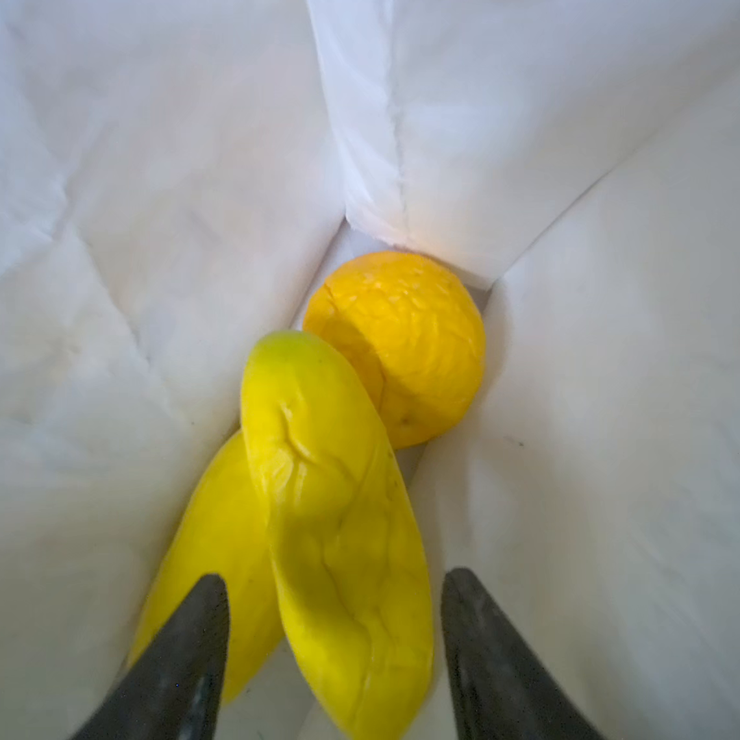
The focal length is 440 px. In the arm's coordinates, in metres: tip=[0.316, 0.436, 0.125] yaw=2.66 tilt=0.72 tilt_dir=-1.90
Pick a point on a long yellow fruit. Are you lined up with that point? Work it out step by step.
Long yellow fruit: pixel (222, 538)
Where the gripper would land if it went straight down: (340, 576)
Error right in the picture ~ -0.048 m
Error up in the picture ~ 0.001 m
Picture right, in the arm's axes = (cos(yaw), sin(yaw)) = (cos(2.66), sin(2.66)) = (-0.886, 0.463)
Picture up, in the arm's axes = (-sin(yaw), cos(yaw)) = (-0.463, -0.886)
Move = error right * picture right + error up * picture up = -0.048 * (-0.886, 0.463) + 0.001 * (-0.463, -0.886) = (0.042, -0.023) m
Target = tip + move = (0.316, 0.436) + (0.042, -0.023) = (0.358, 0.413) m
Distance to move = sqrt(0.042**2 + (-0.023)**2) = 0.048 m
Lined up (within 0.02 m)? 0.048 >= 0.02, so no
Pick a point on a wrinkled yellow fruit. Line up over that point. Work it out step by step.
Wrinkled yellow fruit: pixel (343, 533)
Where the gripper would land if it went straight down: (340, 576)
Error right in the picture ~ 0.002 m
Error up in the picture ~ 0.010 m
Picture right, in the arm's axes = (cos(yaw), sin(yaw)) = (cos(2.66), sin(2.66)) = (-0.886, 0.463)
Picture up, in the arm's axes = (-sin(yaw), cos(yaw)) = (-0.463, -0.886)
Move = error right * picture right + error up * picture up = 0.002 * (-0.886, 0.463) + 0.010 * (-0.463, -0.886) = (-0.006, -0.008) m
Target = tip + move = (0.316, 0.436) + (-0.006, -0.008) = (0.310, 0.428) m
Distance to move = sqrt((-0.006)**2 + (-0.008)**2) = 0.010 m
Lined up to begin with (within 0.02 m)? 0.010 < 0.02, so yes
